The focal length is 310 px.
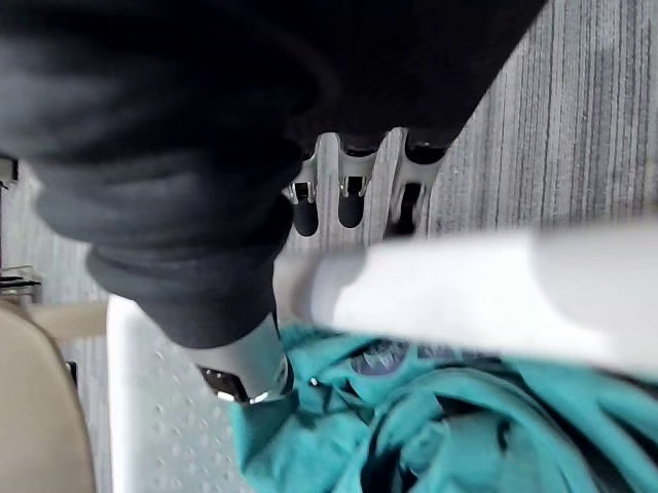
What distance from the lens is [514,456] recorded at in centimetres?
11.8

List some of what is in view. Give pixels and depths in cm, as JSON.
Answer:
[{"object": "teal cloth", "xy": [463, 432], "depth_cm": 12.6}]

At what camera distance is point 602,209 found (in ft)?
1.433

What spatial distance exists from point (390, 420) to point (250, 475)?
0.086 meters

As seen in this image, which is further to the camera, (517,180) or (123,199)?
(517,180)

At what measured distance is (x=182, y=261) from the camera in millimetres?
59

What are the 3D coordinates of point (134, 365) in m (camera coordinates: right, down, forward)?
(-0.100, 0.056, 0.166)

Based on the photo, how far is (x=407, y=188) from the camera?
0.438 feet

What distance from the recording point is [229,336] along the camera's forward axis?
72 mm

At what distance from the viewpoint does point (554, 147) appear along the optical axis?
0.473m

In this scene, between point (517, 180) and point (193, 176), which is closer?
point (193, 176)

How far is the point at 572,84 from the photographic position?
45.9cm

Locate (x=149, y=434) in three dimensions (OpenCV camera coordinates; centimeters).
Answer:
(-8.8, 9.0, 15.8)

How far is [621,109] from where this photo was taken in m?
0.424

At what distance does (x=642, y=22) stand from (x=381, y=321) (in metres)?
0.627

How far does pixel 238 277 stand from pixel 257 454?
0.150 metres

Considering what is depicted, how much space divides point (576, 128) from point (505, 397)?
516 millimetres

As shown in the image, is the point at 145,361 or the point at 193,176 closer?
the point at 193,176
